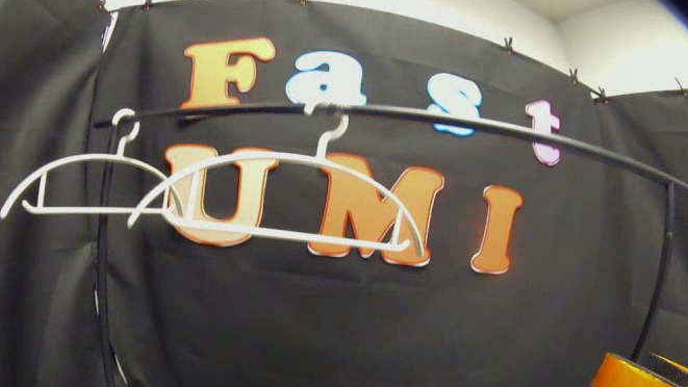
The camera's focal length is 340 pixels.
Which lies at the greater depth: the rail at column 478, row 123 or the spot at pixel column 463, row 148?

The spot at pixel column 463, row 148 sits farther back.

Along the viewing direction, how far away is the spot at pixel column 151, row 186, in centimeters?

It's 85.8 cm away.

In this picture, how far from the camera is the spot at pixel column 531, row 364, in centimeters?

Maybe 88.1 cm.

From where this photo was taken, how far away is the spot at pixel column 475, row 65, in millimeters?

The camera is 1004 mm from the spot at pixel column 475, row 65.

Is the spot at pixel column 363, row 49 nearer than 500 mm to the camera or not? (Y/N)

N

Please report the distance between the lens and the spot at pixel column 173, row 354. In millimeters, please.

Approximately 850 mm.

